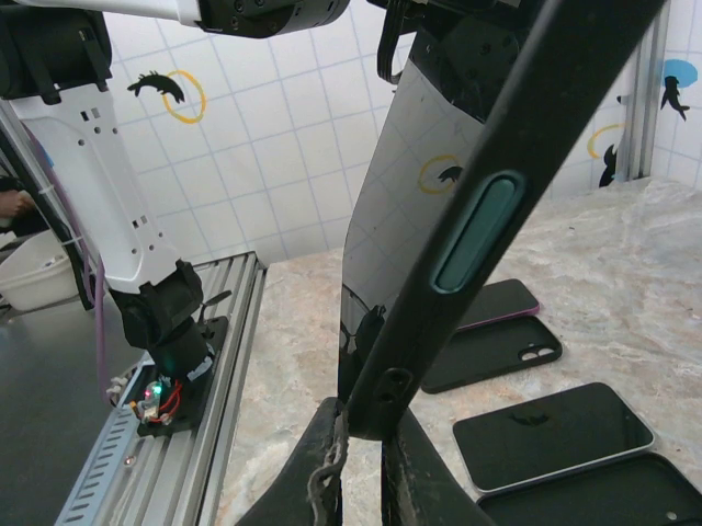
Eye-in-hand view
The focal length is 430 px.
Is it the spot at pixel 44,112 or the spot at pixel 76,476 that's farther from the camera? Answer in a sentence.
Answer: The spot at pixel 76,476 is the more distant one.
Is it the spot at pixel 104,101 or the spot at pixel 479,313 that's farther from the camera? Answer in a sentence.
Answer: The spot at pixel 479,313 is the more distant one.
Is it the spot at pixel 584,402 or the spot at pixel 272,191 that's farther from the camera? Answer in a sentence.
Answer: The spot at pixel 272,191 is the more distant one.
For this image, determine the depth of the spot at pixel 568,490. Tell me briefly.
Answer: About 31.3 cm from the camera.
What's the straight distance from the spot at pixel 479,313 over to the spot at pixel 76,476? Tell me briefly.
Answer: Roughly 46.6 cm.
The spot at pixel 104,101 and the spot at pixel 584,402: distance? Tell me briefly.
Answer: Around 49.3 cm, point to point.
